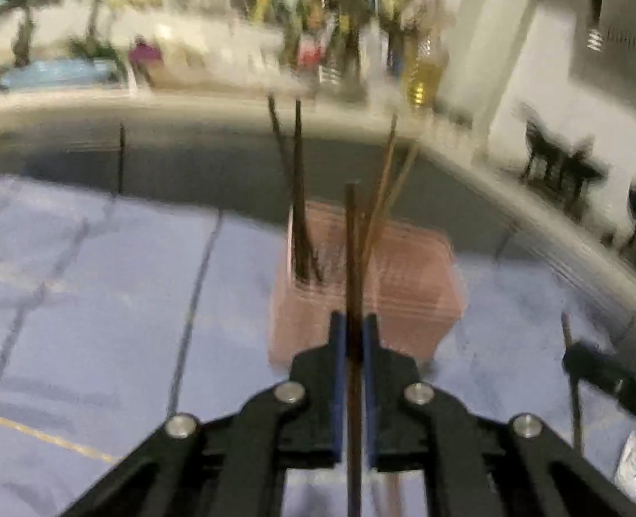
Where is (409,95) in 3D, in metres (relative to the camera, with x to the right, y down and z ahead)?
(0.301, -0.551, 1.059)

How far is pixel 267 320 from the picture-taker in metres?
0.35

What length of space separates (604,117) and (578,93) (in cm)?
13.8

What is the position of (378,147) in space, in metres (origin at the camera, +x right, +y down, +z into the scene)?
(0.155, -0.289, 0.873)

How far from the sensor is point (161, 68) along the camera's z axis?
0.67 metres

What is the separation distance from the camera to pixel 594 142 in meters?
0.90

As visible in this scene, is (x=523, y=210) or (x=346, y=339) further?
(x=523, y=210)

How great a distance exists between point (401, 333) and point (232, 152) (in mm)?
515

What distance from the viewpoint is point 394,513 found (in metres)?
0.22

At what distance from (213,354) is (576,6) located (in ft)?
5.07

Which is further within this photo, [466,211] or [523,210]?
[466,211]

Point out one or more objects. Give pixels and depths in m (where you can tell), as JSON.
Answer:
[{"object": "oil jug", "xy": [423, 77], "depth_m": 1.030}, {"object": "kitchen counter", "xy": [210, 104], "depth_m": 0.571}, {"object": "dark chopstick", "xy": [352, 248]}, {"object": "pink slotted basket", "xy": [390, 283], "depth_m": 0.324}, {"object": "blue cloth", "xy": [91, 310], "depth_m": 0.276}]

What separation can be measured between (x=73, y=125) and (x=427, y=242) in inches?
22.48

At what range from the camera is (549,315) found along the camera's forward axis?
0.51 meters

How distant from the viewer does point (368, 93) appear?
0.97 m

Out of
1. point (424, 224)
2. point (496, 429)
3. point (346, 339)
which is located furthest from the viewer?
point (424, 224)

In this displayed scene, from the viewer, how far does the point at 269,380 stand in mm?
295

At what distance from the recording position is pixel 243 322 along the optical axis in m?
0.34
